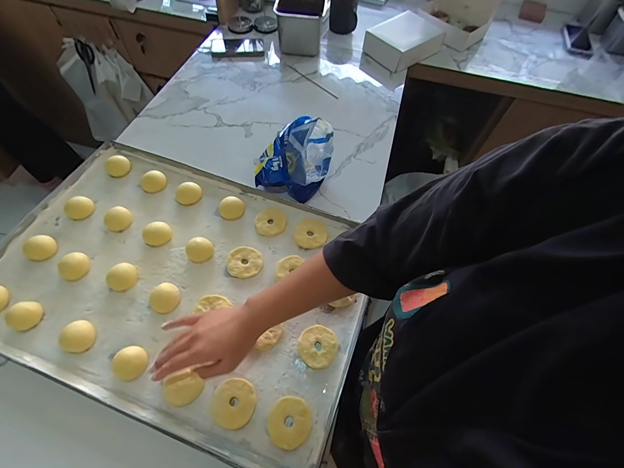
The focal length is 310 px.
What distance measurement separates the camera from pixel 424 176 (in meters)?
1.10

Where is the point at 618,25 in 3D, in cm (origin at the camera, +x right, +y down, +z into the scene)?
(83.9, -57.3, 83.7)

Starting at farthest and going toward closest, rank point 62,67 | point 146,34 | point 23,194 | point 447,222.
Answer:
point 23,194 > point 62,67 > point 146,34 > point 447,222

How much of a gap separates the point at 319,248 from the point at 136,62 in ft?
3.61

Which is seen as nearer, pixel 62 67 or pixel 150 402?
pixel 150 402

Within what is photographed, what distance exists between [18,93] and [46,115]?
0.388 feet

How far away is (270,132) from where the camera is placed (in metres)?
0.72

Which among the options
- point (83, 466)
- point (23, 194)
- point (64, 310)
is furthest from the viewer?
point (23, 194)

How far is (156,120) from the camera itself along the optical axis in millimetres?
713

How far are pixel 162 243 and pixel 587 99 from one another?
1150 mm

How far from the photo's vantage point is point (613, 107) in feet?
2.78

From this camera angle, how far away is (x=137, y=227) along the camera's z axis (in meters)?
0.56

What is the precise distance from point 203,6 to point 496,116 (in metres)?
1.01

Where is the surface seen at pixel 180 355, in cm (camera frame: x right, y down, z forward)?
(-17.1, 15.9, 39.8)

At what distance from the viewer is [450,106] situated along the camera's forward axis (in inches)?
40.39

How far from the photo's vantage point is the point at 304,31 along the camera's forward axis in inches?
31.54

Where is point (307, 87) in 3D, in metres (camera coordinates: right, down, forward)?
(-0.011, -0.388, 0.809)

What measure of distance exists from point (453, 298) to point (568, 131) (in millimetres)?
139

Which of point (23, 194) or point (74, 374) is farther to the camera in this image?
point (23, 194)

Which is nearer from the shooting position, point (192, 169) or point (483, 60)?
point (192, 169)

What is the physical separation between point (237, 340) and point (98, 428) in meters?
0.24

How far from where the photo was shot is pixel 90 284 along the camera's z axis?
1.654ft

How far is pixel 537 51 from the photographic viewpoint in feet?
2.95
